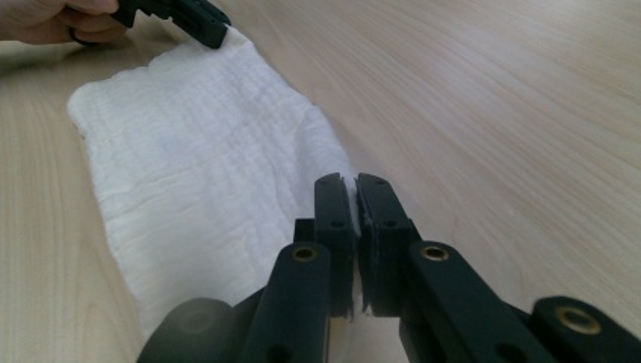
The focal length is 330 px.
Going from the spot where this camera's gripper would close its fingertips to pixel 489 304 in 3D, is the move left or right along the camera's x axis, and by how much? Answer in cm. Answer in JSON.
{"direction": "right", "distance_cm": 1.9}

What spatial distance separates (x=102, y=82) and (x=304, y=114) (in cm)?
18.0

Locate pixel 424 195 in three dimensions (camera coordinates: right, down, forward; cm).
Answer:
(5.9, 0.8, 18.4)

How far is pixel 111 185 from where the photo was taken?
205 millimetres

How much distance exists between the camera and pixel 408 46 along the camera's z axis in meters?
0.264

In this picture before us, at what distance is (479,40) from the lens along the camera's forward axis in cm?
25.9

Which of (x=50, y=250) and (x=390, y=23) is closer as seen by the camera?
(x=50, y=250)

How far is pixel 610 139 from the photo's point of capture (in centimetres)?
19.2

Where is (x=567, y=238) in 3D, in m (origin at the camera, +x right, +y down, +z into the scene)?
(0.124, 0.028, 0.162)

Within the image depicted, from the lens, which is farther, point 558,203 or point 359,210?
point 558,203

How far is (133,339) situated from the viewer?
0.511 ft

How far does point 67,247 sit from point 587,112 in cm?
32.7

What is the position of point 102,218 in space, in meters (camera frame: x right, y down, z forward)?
(-0.133, 0.022, 0.199)

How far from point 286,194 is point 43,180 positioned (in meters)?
0.175

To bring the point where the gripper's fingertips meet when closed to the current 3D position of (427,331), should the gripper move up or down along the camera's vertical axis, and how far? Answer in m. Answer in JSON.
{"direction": "down", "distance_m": 0.021}

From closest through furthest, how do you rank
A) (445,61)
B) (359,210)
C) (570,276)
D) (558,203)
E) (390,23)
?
(359,210) → (570,276) → (558,203) → (445,61) → (390,23)

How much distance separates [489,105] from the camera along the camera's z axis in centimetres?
21.8

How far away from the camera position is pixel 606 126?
19.8 cm

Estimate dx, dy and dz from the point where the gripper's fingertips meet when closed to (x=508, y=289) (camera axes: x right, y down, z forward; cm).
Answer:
(7.9, 4.2, 3.9)

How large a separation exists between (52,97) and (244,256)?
0.248 metres

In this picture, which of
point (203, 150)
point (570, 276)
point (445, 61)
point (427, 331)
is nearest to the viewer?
point (427, 331)

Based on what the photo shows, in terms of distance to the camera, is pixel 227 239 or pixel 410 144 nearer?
pixel 227 239

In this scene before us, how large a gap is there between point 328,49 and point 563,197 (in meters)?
0.197

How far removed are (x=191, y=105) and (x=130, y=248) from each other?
0.113 m

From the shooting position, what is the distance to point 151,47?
0.307 m

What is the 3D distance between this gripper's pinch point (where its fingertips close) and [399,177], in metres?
0.090

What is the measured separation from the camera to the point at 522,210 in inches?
6.81
